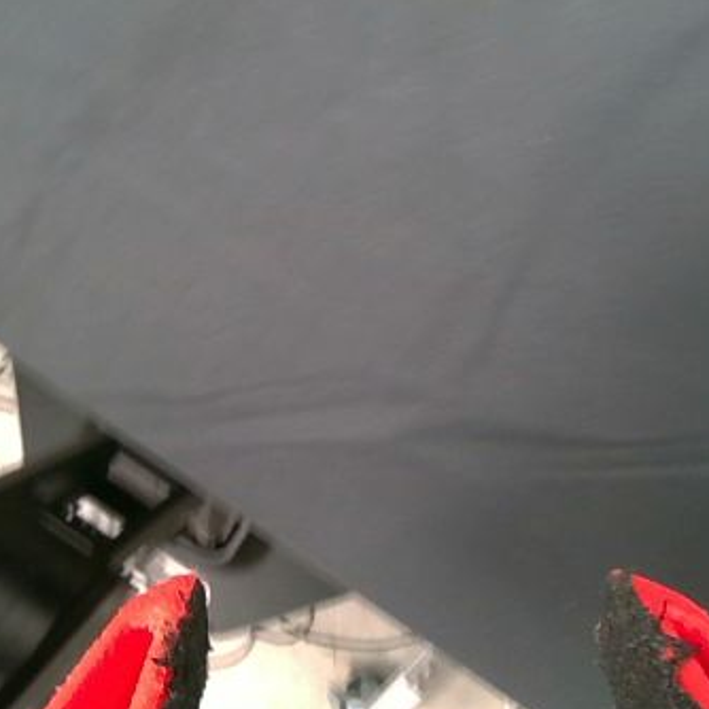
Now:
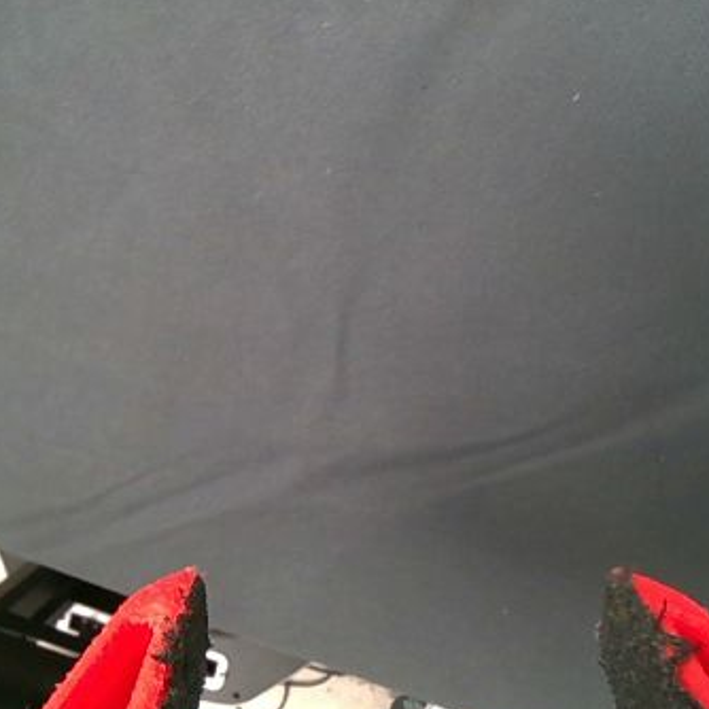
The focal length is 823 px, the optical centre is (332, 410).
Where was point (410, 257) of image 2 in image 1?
[594, 244]
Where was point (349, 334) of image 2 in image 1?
[510, 302]
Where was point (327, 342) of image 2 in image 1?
[486, 305]
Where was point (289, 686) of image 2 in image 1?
[255, 641]
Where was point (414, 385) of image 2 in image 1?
[557, 367]
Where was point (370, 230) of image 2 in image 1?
[564, 208]
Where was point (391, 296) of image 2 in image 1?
[563, 276]
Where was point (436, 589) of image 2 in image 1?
[513, 567]
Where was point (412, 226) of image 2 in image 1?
[607, 214]
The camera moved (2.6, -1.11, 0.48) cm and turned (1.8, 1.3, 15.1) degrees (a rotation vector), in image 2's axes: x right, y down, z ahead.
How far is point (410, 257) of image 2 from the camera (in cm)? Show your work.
In image 1: (594, 244)
Lens distortion: small
Corrected for the turn = (594, 244) rotated by (-1.8, -1.3, -15.1) degrees = (524, 212)
Disparity in x = 524 - 410 = 114 px
Pixels from centre = 524 - 332 = 192 px
Depth = (focal length × move right - pixels from centre × move ahead) / disparity = (823 × 2.6 - 192 × 0.48) / 114 = (2139.8 - 92.16) / 114 = 2047.64 / 114 = 18.0 cm
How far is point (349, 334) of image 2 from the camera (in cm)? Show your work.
In image 1: (510, 302)
Lens distortion: small
Corrected for the turn = (510, 302) rotated by (-1.8, -1.3, -15.1) degrees = (459, 289)
Disparity in x = 459 - 349 = 110 px
Pixels from centre = 459 - 332 = 127 px
Depth = (focal length × move right - pixels from centre × move ahead) / disparity = (823 × 2.6 - 127 × 0.48) / 110 = (2139.8 - 60.96) / 110 = 2078.84 / 110 = 18.9 cm
